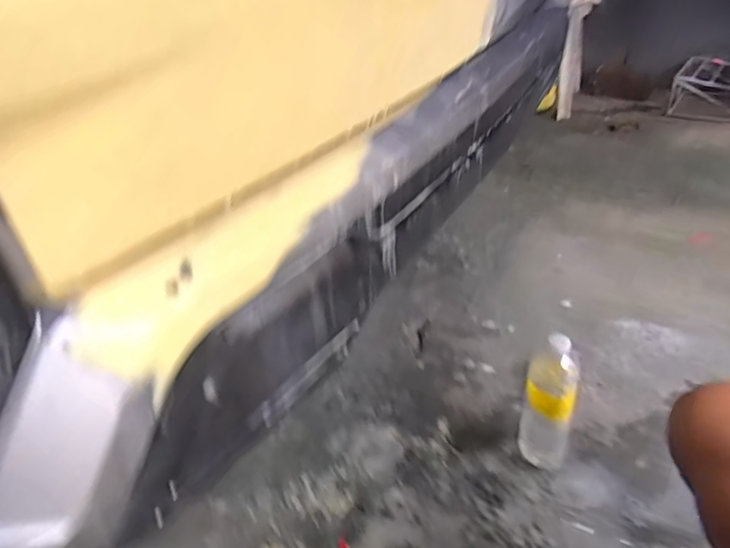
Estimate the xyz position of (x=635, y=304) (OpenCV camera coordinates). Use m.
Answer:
(0.631, 0.071, 1.231)

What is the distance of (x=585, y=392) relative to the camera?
1.04 metres

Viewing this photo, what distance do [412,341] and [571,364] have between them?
0.46 meters

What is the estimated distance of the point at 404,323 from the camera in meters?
1.29

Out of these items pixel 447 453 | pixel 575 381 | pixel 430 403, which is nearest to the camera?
pixel 575 381

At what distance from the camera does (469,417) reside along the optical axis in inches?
40.26

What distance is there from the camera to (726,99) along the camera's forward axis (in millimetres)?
2132

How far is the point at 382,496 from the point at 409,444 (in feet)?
0.38

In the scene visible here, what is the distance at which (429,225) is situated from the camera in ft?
1.94

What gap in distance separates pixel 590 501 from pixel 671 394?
30.9 centimetres

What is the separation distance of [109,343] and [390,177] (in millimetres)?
275

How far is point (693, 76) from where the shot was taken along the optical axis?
2242mm

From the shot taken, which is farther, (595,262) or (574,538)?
(595,262)

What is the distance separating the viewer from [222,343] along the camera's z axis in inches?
14.77

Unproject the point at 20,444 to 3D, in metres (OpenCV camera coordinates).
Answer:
(-0.212, 0.105, 0.325)

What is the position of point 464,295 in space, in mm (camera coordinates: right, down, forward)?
(271, 60, 1442)

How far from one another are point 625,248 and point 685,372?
488 mm

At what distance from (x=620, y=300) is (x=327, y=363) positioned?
0.99 meters

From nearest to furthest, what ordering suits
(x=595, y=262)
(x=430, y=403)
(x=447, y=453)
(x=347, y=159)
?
(x=347, y=159), (x=447, y=453), (x=430, y=403), (x=595, y=262)

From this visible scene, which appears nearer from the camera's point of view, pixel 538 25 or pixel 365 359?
pixel 538 25

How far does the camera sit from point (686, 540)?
0.78 metres

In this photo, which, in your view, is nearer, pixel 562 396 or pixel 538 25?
pixel 562 396

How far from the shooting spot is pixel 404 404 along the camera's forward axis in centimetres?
107.5
